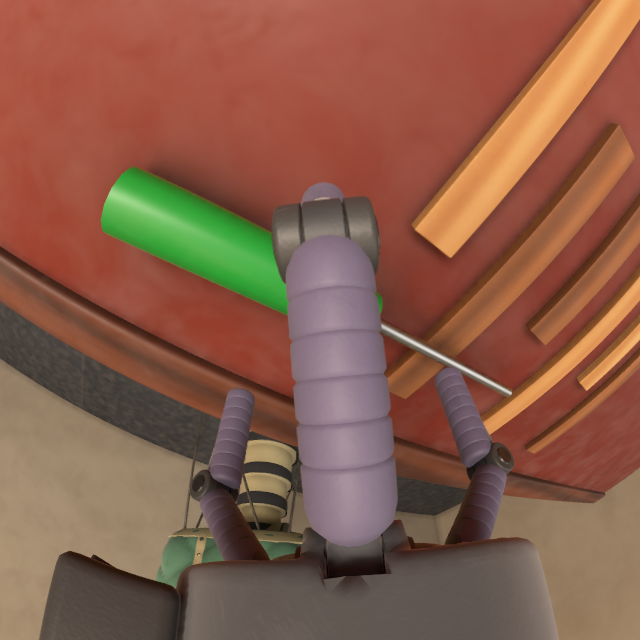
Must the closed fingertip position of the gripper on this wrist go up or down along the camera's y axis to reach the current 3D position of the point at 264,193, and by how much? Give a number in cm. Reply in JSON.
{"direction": "up", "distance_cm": 7.0}

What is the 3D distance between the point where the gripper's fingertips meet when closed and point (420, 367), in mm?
101

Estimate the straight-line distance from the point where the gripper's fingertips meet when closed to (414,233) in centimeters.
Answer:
7.4

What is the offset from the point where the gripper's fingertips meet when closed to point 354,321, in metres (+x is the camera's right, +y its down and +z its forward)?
(-0.003, -0.008, -0.091)

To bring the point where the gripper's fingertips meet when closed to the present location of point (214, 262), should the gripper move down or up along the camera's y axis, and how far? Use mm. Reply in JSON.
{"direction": "up", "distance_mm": 33}

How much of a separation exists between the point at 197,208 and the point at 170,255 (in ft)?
0.079

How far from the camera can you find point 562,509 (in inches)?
59.22

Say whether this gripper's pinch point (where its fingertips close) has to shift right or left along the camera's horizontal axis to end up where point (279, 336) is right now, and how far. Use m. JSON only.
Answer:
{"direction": "left", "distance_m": 0.034}

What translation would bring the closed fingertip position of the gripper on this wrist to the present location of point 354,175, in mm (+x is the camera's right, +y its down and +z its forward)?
(9, -78, 11)

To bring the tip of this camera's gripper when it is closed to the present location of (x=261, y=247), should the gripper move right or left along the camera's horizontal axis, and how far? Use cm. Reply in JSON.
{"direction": "left", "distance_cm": 3.3}

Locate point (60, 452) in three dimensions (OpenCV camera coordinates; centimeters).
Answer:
(-137.6, 70.2, 121.0)

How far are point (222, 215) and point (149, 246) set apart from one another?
36 millimetres

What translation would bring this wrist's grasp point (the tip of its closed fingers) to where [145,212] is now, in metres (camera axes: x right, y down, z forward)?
(-0.082, -0.054, -0.014)

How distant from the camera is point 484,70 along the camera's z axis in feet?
0.350

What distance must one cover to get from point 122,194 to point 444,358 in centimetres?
19.3

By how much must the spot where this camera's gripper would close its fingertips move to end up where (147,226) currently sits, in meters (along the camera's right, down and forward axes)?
(-0.082, -0.048, -0.012)

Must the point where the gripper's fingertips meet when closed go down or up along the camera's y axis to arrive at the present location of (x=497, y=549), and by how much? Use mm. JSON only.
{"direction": "down", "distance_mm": 26}

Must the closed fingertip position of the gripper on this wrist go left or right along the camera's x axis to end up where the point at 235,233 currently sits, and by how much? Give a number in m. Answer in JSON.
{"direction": "left", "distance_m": 0.044}

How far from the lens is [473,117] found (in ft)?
0.401

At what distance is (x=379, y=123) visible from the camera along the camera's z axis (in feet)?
0.418
